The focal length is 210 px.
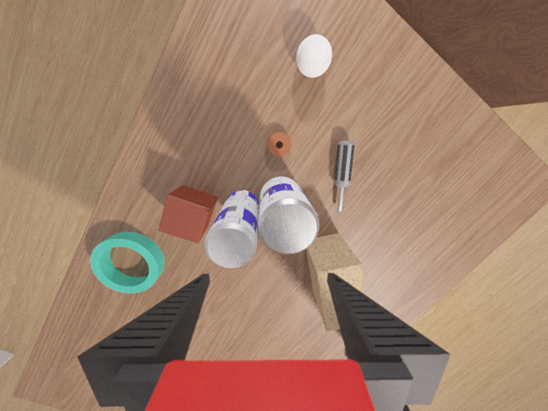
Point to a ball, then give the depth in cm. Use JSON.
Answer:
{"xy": [313, 56], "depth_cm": 24.0}

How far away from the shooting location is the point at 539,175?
0.345 m

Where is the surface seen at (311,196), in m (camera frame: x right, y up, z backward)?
(0.060, 0.015, -0.339)

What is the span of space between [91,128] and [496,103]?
1645mm

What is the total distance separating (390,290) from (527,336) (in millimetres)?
2538

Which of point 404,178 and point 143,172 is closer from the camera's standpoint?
point 143,172

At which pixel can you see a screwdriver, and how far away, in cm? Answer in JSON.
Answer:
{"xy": [343, 168], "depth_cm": 30.2}

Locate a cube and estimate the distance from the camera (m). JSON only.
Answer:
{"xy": [187, 213], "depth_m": 0.280}

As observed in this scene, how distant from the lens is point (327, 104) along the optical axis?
296 mm

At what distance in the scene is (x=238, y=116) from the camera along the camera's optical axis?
29.5 centimetres

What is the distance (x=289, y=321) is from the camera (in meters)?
0.423

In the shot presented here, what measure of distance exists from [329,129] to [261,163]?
111mm

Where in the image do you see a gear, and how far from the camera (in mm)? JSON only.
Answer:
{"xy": [284, 146], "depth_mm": 299}

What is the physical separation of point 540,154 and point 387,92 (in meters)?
1.741

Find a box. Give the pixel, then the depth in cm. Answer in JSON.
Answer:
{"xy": [337, 262], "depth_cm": 28.9}

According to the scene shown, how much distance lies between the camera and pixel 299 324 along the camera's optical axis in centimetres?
42.7

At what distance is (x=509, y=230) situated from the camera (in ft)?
1.235

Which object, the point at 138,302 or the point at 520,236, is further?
the point at 520,236

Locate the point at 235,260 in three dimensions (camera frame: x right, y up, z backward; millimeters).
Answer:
(-39, -57, -217)

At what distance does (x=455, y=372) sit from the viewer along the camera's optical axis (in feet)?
6.173

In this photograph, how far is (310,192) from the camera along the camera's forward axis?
0.336 metres

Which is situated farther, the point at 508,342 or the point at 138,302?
the point at 508,342

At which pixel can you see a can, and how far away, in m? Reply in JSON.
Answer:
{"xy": [234, 231], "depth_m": 0.206}
